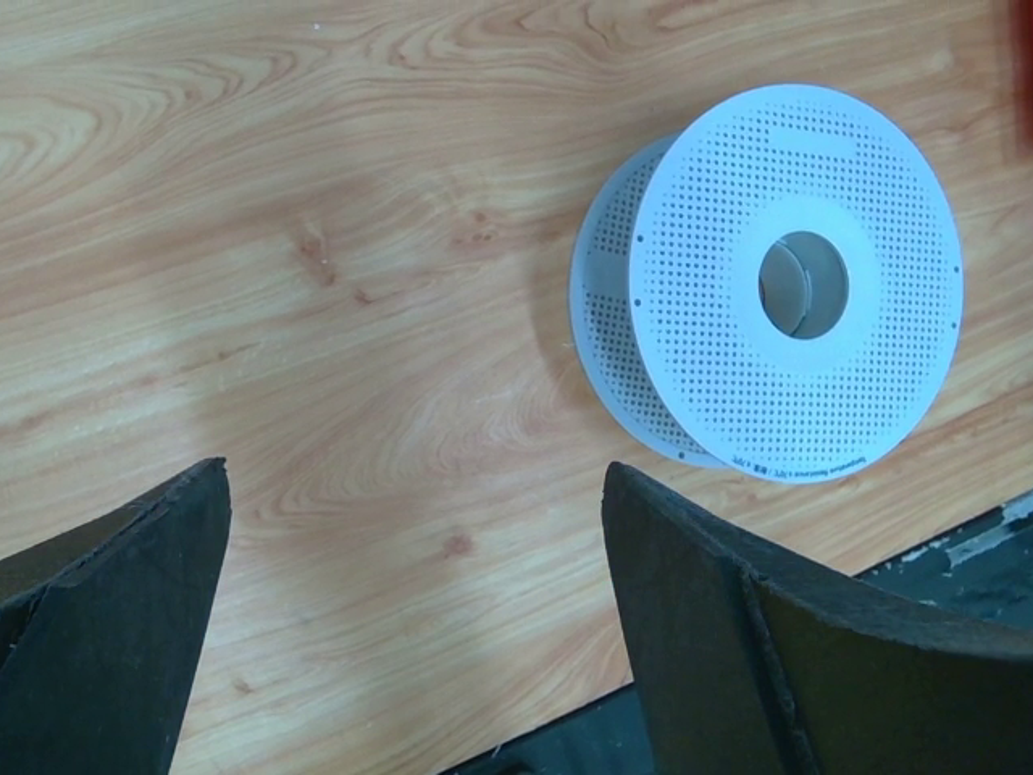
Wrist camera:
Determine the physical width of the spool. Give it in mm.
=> That'd be about 206 millimetres.
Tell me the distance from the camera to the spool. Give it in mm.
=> That's 335 millimetres.
